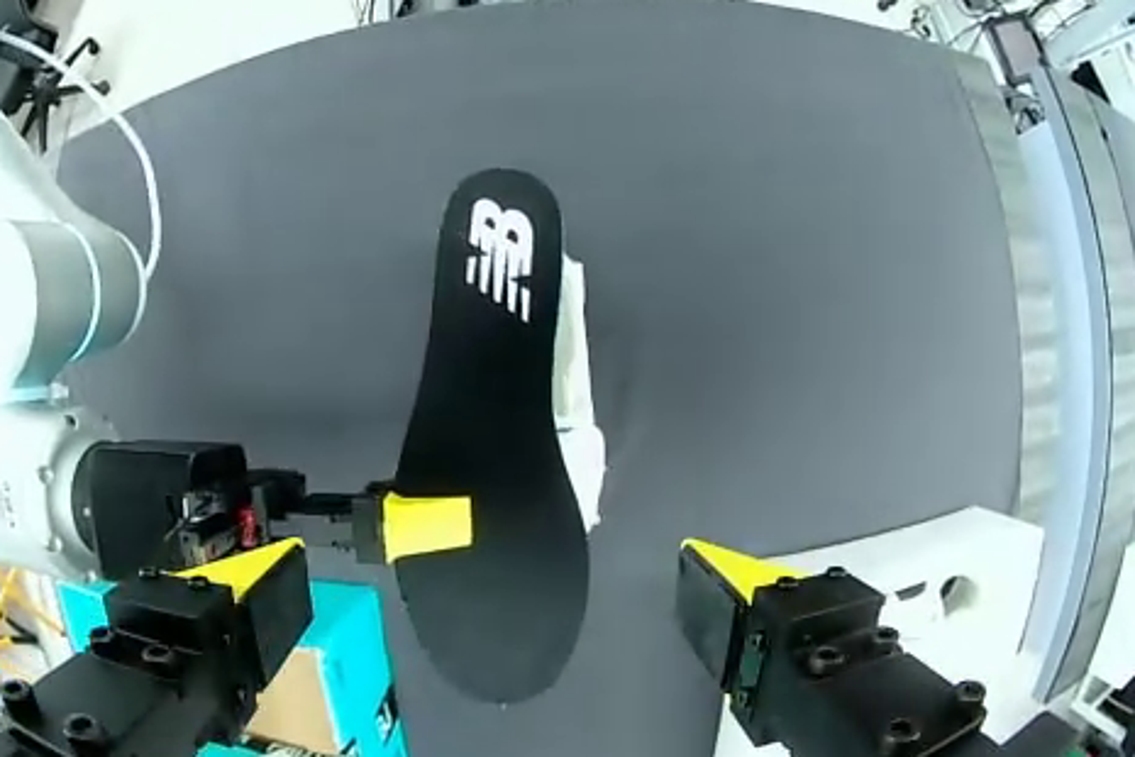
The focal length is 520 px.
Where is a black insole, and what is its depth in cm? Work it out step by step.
Location: (496, 604)
Edge pixels: (405, 439), (556, 435)
Span in pixels = sqrt((556 - 405)**2 + (439 - 435)**2) = 151 px
Real span ~ 6.7 cm
Distance = focal length * real span / span in pixels = 520 * 6.7 / 151 = 23.1 cm
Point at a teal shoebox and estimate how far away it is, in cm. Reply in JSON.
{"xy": [330, 706], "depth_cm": 36.7}
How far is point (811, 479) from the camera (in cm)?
47.1
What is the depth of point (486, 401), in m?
0.225
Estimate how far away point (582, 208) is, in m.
0.511
